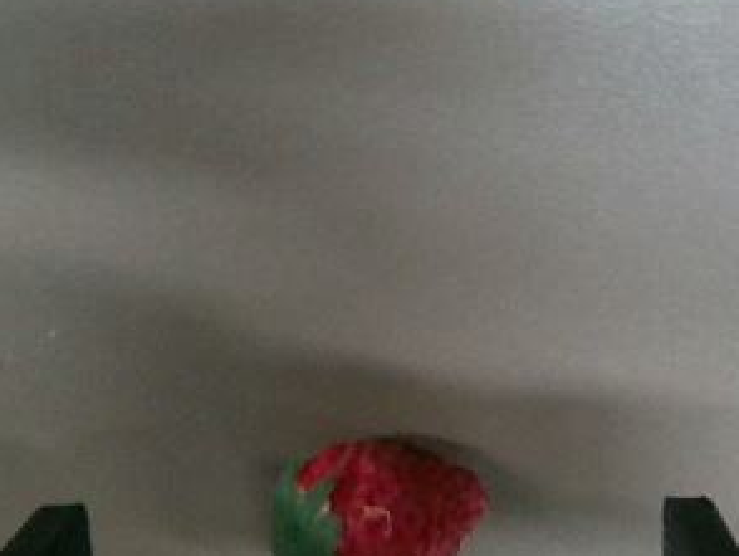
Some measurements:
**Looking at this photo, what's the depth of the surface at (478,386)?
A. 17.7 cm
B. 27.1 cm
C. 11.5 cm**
A.

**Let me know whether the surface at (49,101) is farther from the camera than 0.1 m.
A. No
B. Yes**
B.

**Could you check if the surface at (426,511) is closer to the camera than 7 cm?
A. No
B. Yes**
A.

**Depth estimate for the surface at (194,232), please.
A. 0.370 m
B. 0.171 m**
B.

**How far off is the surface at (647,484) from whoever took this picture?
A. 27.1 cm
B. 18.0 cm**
B.

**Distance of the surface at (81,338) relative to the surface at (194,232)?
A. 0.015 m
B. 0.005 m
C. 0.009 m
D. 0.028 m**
D.

